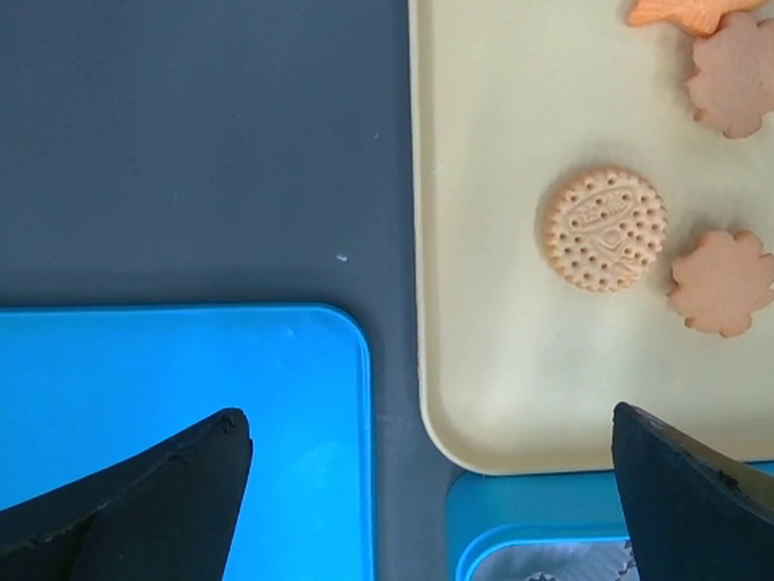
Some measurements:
Query: If a pointer landed on the flower-shaped orange cookie @ (x=726, y=277) when it was meant for the round dotted orange cookie @ (x=605, y=221), which direction would correct it, right or left?
A) left B) right
Result: A) left
Query: Which direction, left or right, would you tug the round dotted orange cookie @ (x=605, y=221) to get it nearer the middle of the image?
A) right B) left
Result: B) left
Query: To push the flower-shaped orange cookie @ (x=726, y=277) off the nearer of the photo's left and right edges, which side of it do I poke, right or left?
A) left B) right
Result: A) left
